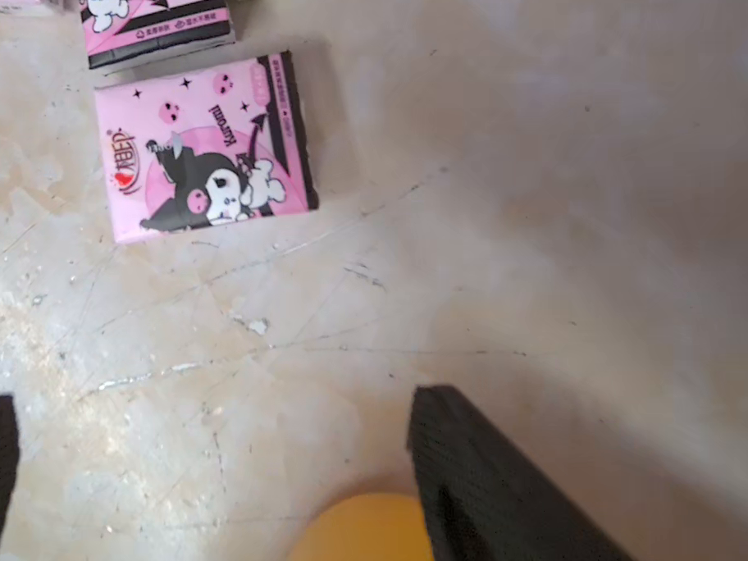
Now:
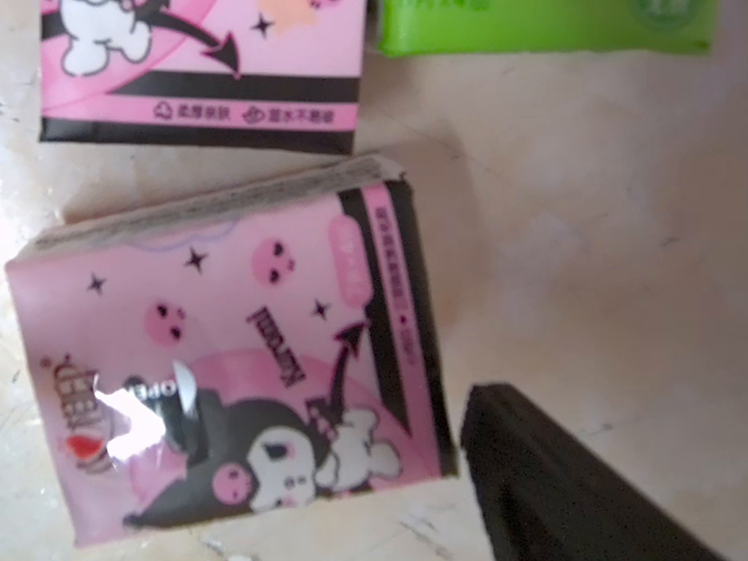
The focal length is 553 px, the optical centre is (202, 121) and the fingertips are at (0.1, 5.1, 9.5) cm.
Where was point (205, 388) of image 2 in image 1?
[186, 146]
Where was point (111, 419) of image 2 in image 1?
[138, 163]
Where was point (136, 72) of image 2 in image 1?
[125, 21]
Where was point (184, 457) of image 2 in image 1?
[173, 185]
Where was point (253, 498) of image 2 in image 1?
[208, 210]
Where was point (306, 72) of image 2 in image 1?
out of view
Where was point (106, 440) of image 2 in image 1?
[134, 175]
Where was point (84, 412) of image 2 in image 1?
[125, 159]
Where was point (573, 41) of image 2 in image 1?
out of view
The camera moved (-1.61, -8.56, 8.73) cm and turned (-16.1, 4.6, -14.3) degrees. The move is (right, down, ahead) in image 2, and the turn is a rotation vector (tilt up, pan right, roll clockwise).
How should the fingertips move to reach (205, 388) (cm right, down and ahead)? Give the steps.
Match in image 1: (186, 146)
Lens distortion: small
Without the rotation = (186, 146) rotated by (16.1, -4.6, 14.3) degrees = (154, -21)
Shift in y = -21 - 388 = -409 px
Pixels from centre = -21 - 121 = -142 px
Depth = (focal length * move down - pixels from centre * move ahead) / shift = (553 * (-8.56) - (-142) * 8.73) / (-409) = (-4733.68 - (-1239.66)) / (-409) = -3494.02 / (-409) = 8.5 cm
Right of the camera ≈ 0.0 cm
Down from the camera ≈ 3.8 cm
From the fingertips = (right, down, depth) - fingertips = (0.0, 3.8, 8.5) - (0.1, 5.1, 9.5) = (-0.1, -1.3, -1.0) cm
Between the fingers? maybe
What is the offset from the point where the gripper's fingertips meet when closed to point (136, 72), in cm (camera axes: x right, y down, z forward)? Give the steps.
Match in image 1: (125, 21)
Lens distortion: small
Without the rotation = (125, 21) rotated by (16.1, -4.6, 14.3) degrees = (120, -179)
Shift in y = -179 - 72 = -251 px
Pixels from centre = -179 - 121 = -300 px
Depth = (focal length * move down - pixels from centre * move ahead) / shift = (553 * (-8.56) - (-300) * 8.73) / (-251) = (-4733.68 - (-2619)) / (-251) = -2114.68 / (-251) = 8.4 cm
Right of the camera = (x - centre x) * depth / focal length = (136 - 202) * 8.4 / 553 = -1.0 cm
Down from the camera = (y - centre y) * depth / focal length = (72 - 121) * 8.4 / 553 = -0.7 cm
From the fingertips = (right, down, depth) - fingertips = (-1.0, -0.7, 8.4) - (0.1, 5.1, 9.5) = (-1.1, -5.8, -1.1) cm
Between the fingers? no
